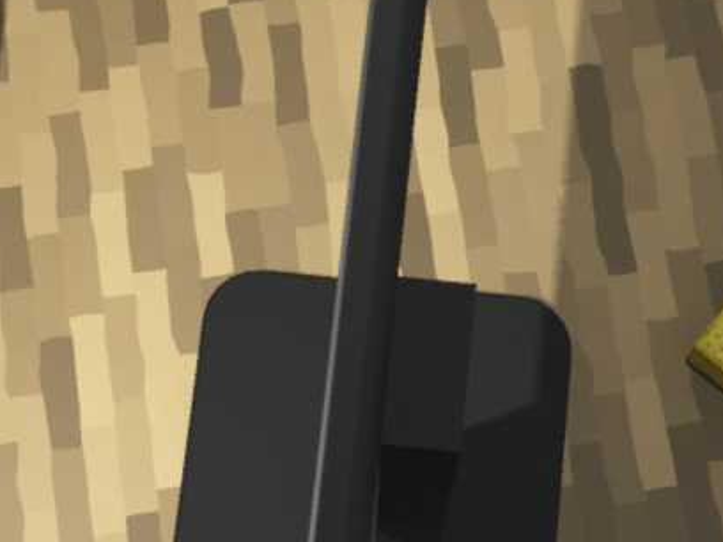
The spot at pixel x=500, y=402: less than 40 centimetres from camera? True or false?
false
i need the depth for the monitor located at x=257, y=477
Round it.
88 centimetres
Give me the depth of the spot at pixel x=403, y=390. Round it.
62 centimetres
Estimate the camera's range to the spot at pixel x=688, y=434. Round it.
90 centimetres
